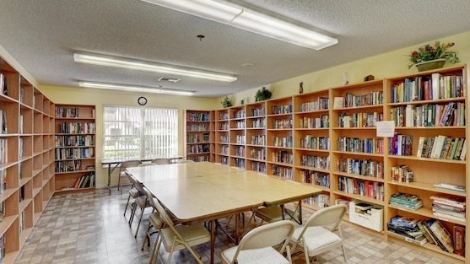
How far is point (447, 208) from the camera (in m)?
2.658
